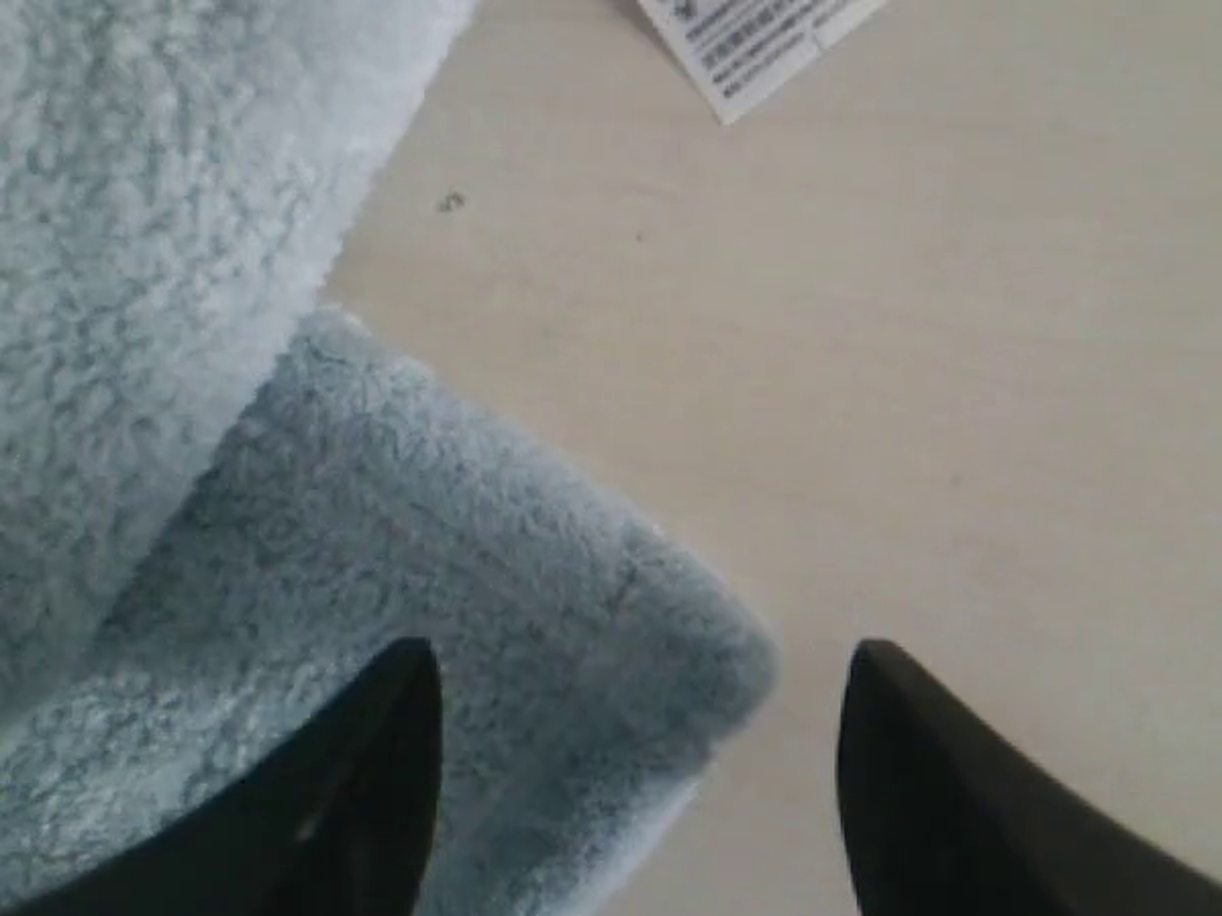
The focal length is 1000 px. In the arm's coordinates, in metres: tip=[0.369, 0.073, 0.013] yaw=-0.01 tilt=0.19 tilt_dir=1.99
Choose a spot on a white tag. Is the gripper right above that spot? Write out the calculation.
White tag: pixel (764, 43)
Where the gripper would land: (651, 668)
Error right in the image ~ 0.011 m
Error up in the image ~ 0.079 m
Image right, in the arm's axes = (cos(yaw), sin(yaw)) = (cos(-0.01), sin(-0.01)) = (1.000, -0.010)
Image up, in the arm's axes = (-sin(yaw), cos(yaw)) = (0.010, 1.000)
Move = error right * image right + error up * image up = 0.011 * (1.000, -0.010) + 0.079 * (0.010, 1.000) = (0.012, 0.079) m
Target = tip + move = (0.369, 0.073) + (0.012, 0.079) = (0.381, 0.152) m
Length of the move = sqrt(0.012**2 + 0.079**2) = 0.080 m
Lined up (within 0.02 m)? 0.080 >= 0.02, so no
